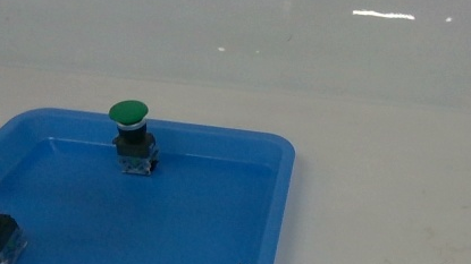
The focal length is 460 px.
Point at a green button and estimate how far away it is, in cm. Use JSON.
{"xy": [126, 112], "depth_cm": 45.7}
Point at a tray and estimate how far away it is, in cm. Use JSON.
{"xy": [134, 254], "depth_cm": 41.7}
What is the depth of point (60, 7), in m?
0.658
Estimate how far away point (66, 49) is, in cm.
68.1
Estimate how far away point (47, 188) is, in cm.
47.6
